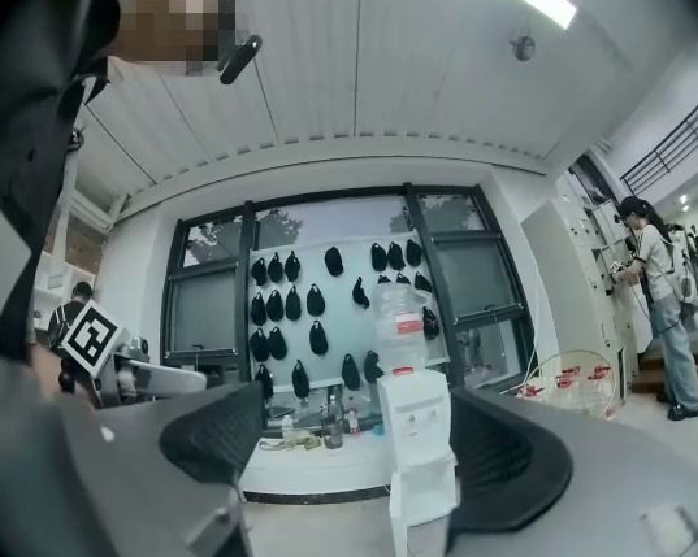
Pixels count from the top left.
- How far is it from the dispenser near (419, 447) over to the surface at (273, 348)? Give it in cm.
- 124.3 cm.
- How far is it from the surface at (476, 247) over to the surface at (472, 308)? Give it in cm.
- 66.6 cm.
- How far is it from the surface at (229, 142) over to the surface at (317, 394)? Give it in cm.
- 242.2 cm.
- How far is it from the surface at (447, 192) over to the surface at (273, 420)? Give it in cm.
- 292.4 cm.
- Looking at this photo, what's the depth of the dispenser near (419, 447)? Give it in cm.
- 73.5 cm.
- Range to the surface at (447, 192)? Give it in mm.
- 2085 mm.
